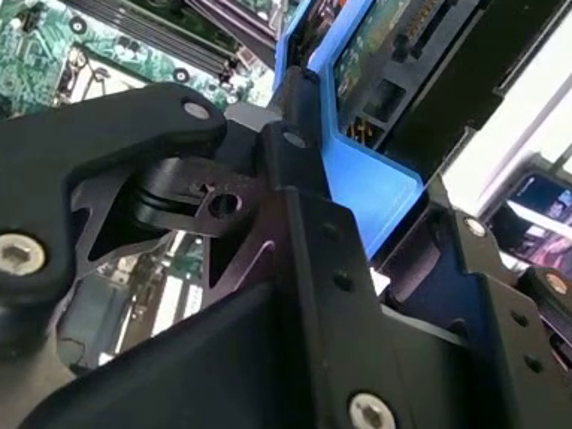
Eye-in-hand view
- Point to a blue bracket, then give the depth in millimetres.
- [359, 180], 132 mm
